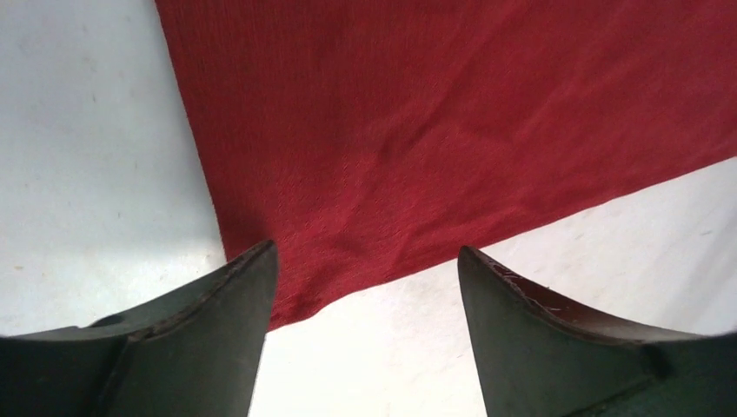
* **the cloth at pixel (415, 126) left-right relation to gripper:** right
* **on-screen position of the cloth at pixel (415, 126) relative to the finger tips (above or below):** above
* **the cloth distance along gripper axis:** 5 cm
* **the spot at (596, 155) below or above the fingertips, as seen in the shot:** above
